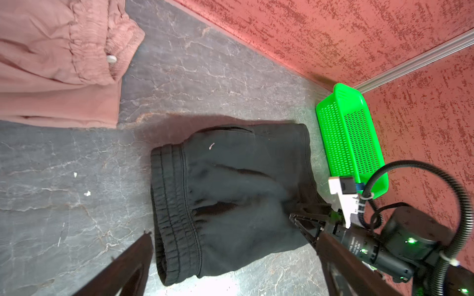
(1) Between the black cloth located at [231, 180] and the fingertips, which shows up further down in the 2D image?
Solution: the fingertips
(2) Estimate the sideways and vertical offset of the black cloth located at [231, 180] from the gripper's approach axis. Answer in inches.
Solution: left 0.2 in and down 4.4 in
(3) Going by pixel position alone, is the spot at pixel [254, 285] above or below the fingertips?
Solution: below
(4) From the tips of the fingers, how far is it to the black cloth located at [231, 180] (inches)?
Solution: 9.0 in
